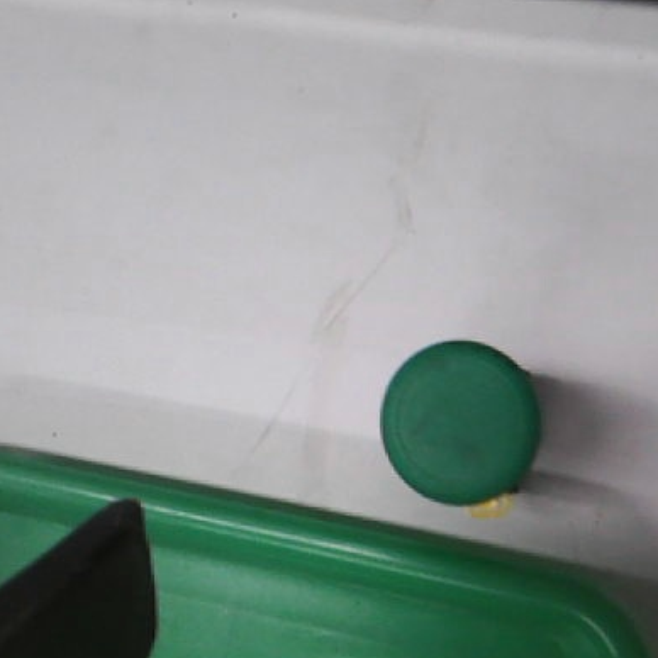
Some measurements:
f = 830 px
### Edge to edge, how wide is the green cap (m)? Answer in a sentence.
A grasp on the green cap requires a jaw opening of about 0.038 m.

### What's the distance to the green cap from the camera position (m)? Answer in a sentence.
Seen from the camera, the green cap lies at a depth of 0.198 m.

